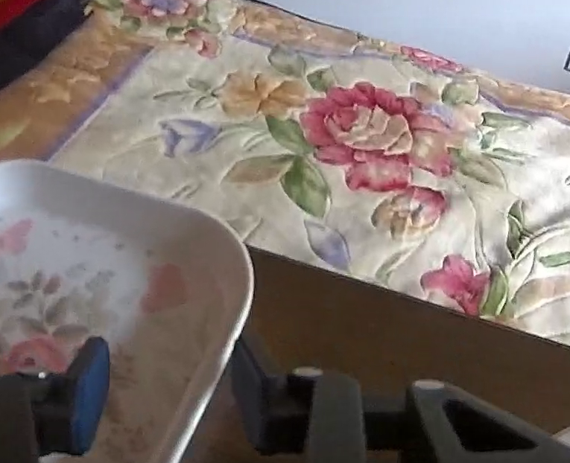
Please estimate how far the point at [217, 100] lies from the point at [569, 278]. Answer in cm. 61.2 cm
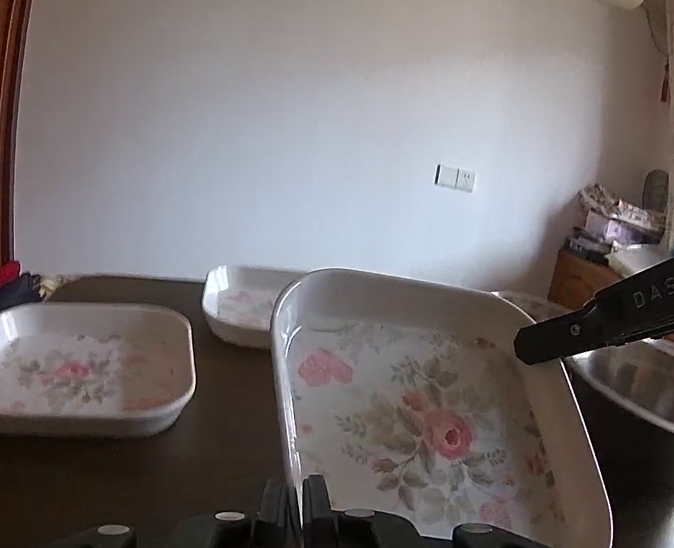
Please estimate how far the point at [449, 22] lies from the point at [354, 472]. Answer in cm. 216.8 cm
